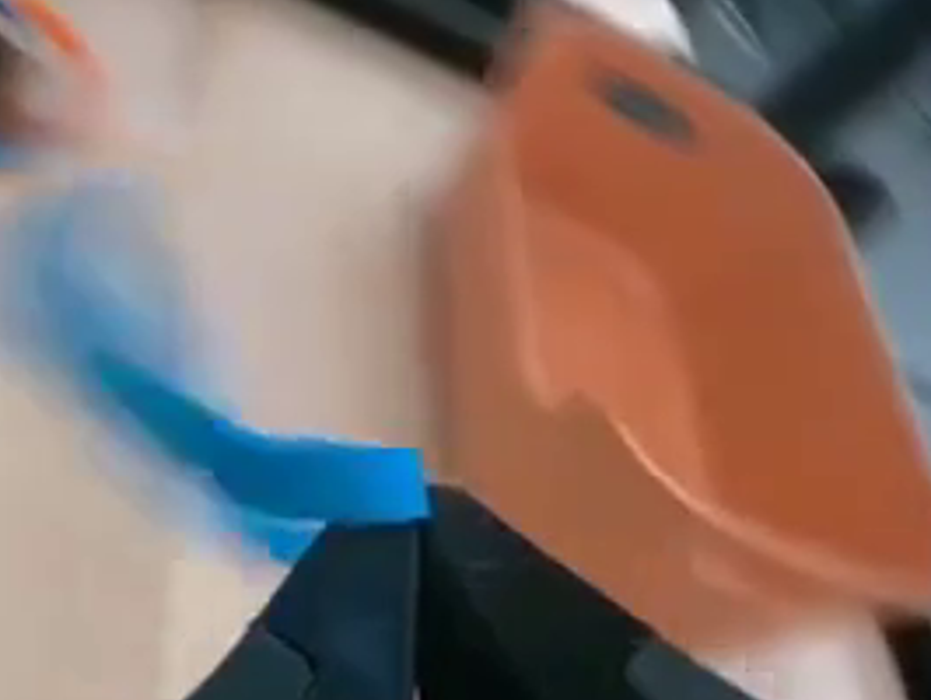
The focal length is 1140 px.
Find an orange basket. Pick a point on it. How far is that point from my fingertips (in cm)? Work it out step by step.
Where the fingertips would meet: at (416, 522), depth: about 10.9 cm
Orange basket: at (684, 432), depth: about 43.0 cm
Ahead = object depth - fingertip depth = 43.0 - 10.9 = 32.1 cm
Right of the fingertips: about 13.3 cm
Down from the fingertips: about 2.1 cm
Distance = sqrt(ahead^2 + right^2 + down^2) = sqrt(32.1^2 + 13.3^2 + 2.1^2) = 34.8 cm
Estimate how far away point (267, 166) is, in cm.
38.9
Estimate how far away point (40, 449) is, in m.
0.279
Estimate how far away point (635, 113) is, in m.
0.427
